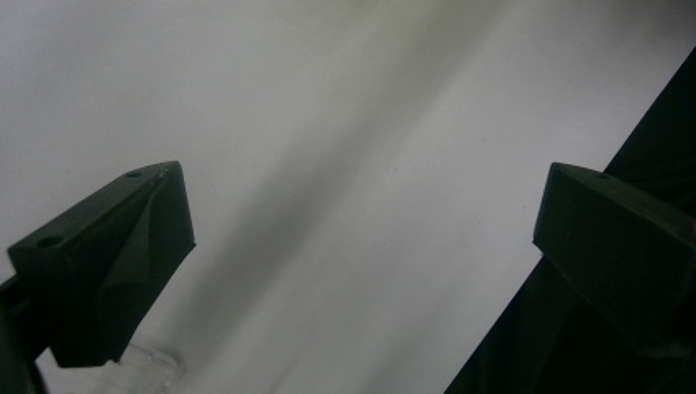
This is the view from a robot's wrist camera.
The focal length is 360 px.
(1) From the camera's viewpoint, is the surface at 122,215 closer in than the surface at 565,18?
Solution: Yes
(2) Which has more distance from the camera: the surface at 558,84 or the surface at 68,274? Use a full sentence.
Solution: Looking at the surface at 68,274 and the surface at 558,84, the one further back is the surface at 558,84.
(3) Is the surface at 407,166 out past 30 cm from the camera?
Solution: No
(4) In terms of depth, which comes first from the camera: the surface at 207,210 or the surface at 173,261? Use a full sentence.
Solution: Comparing how far the surface at 207,210 and the surface at 173,261 are from the camera, the nearer is the surface at 173,261.
